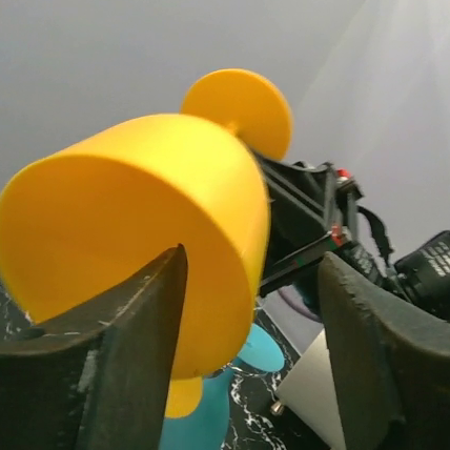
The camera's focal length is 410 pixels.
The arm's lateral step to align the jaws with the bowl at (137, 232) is 3 cm to the left.
